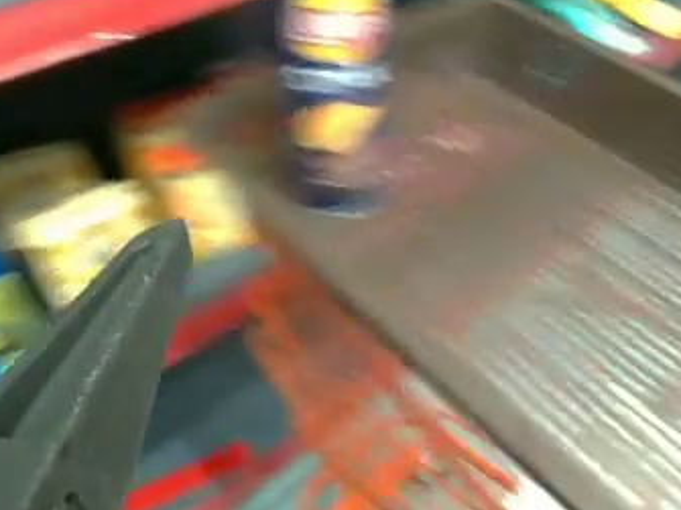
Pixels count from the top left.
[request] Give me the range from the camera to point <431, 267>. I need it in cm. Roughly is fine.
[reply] 47 centimetres.
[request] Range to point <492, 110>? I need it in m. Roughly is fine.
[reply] 0.58 metres.
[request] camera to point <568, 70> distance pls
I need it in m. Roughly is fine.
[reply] 0.58 metres.
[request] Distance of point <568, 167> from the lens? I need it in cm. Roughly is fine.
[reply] 54 centimetres.
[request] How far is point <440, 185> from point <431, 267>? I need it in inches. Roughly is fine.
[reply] 3 inches.
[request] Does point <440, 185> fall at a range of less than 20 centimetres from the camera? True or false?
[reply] False.
